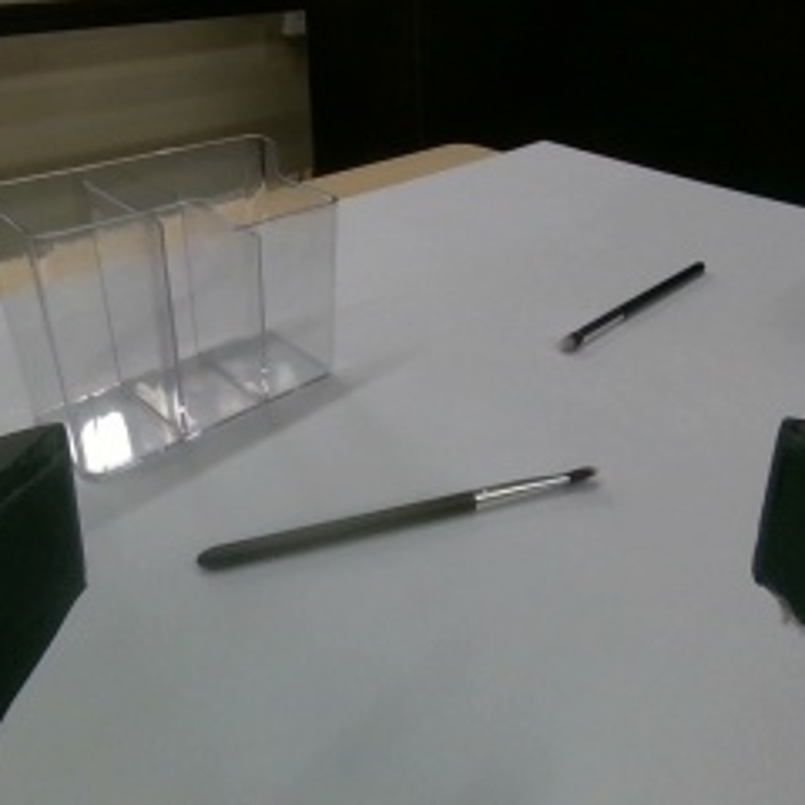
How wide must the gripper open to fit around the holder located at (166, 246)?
13.0 centimetres

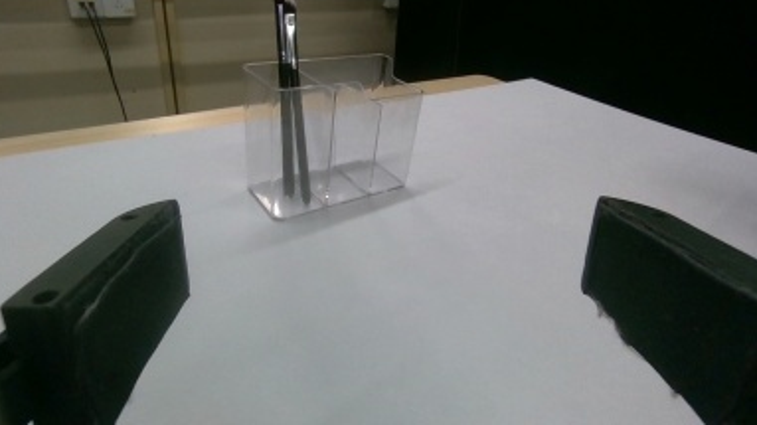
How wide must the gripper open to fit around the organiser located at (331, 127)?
13.5 centimetres

